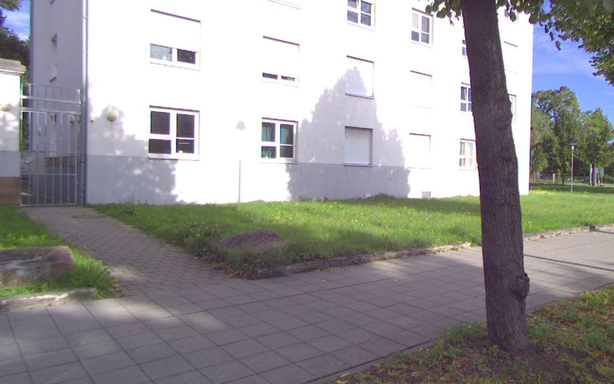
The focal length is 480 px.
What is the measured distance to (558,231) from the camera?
10653 mm

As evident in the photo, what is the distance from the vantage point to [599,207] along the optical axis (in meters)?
16.6

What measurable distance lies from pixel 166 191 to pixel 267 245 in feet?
29.1

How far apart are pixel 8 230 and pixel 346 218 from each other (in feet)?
22.5

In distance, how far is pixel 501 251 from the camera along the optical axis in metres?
8.13

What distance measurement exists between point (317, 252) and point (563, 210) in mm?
12169

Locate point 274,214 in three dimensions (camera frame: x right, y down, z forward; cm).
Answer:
(-79, 55, 1218)

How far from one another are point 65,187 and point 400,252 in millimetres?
12397

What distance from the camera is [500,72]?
3367mm

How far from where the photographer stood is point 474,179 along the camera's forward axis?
23.7 metres

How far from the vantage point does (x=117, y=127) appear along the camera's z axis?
44.9 ft

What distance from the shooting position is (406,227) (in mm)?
10116

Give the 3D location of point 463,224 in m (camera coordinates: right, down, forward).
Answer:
(3.50, 0.71, 10.35)

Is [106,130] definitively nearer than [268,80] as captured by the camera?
Yes

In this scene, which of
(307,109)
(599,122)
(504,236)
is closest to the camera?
(504,236)

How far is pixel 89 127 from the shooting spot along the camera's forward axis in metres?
13.2

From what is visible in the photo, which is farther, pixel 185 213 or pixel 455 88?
pixel 455 88

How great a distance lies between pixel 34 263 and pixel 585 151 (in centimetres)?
6198

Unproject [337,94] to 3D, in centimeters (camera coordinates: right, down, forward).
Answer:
(118, -363, 1820)

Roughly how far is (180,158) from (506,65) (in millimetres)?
12463

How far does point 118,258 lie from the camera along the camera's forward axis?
688 cm

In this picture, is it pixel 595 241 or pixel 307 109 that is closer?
pixel 595 241

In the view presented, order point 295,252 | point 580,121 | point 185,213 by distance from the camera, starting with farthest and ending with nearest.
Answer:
point 580,121, point 185,213, point 295,252
